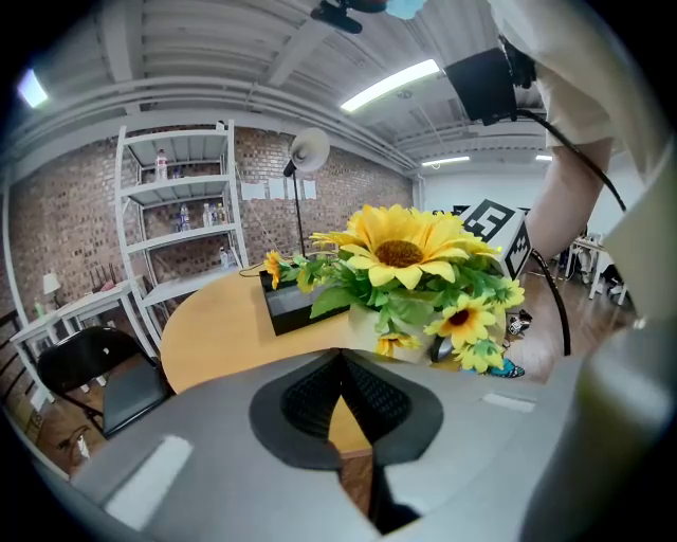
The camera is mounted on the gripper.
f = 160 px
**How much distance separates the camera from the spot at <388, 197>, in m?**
3.95

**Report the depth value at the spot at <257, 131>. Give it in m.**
1.61

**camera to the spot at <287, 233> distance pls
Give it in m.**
2.21

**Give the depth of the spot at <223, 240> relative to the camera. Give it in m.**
1.62

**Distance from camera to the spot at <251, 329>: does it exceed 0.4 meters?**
no

